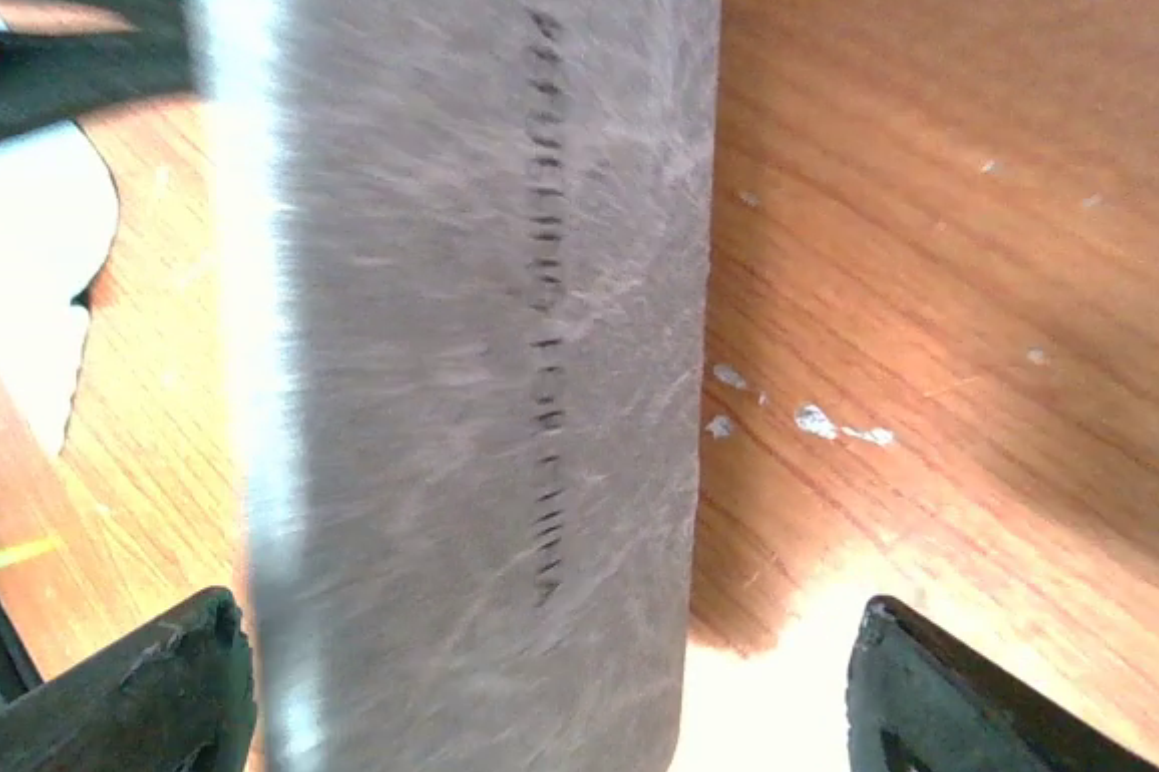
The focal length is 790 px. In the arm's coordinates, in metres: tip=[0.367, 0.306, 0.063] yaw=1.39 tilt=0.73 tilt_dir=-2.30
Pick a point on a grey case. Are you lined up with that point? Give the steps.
Grey case: pixel (460, 73)
Spot straight below the gripper: (597, 593)
Error right in the picture ≈ 0.000 m
Error up in the picture ≈ 0.062 m
Picture right, in the arm's axes = (cos(yaw), sin(yaw)) = (cos(1.39), sin(1.39)) = (0.180, 0.984)
Picture up, in the arm's axes = (-sin(yaw), cos(yaw)) = (-0.984, 0.180)
Move = error right × picture right + error up × picture up = 0.000 × (0.180, 0.984) + 0.062 × (-0.984, 0.180) = (-0.061, 0.011) m
Goal = tip + move = (0.367, 0.306) + (-0.061, 0.011) = (0.306, 0.317) m
Length of the move = √((-0.061)² + 0.011²) = 0.062 m
Lined up (within 0.02 m)? 0.062 ≥ 0.02, so no
